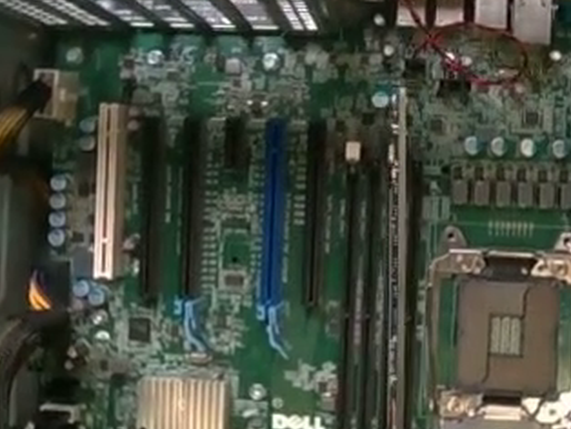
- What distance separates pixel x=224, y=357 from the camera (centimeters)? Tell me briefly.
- From the viewpoint of this photo, pixel x=224, y=357 is 36.6 cm away.
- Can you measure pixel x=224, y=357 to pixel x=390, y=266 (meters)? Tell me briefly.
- In the real scene, pixel x=224, y=357 and pixel x=390, y=266 are separated by 0.096 m, point to point.
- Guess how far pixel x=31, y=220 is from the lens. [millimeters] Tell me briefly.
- The range from the camera to pixel x=31, y=220 is 367 mm.
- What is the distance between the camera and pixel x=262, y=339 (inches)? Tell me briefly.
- Relative to the camera, pixel x=262, y=339 sits at a depth of 14.3 in.
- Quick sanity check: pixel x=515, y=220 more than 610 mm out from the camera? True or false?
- false
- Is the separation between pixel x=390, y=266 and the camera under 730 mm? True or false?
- true
